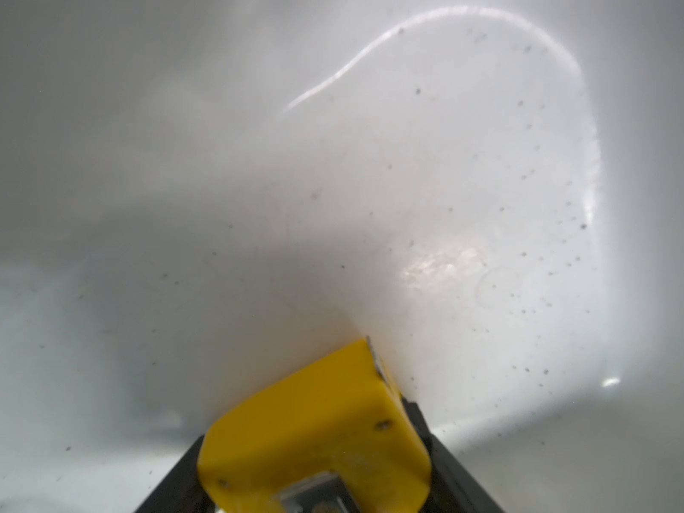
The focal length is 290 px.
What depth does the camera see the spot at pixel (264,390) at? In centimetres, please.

I'd estimate 8.1 cm.

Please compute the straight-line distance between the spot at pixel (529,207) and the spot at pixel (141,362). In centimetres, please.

Best guess: 10.8 cm.

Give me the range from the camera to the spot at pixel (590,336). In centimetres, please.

About 9.1 cm.

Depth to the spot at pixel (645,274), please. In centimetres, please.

The depth is 7.9 cm.

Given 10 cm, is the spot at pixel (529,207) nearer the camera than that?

yes

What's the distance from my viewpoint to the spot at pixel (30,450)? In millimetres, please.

Depth: 79 mm.

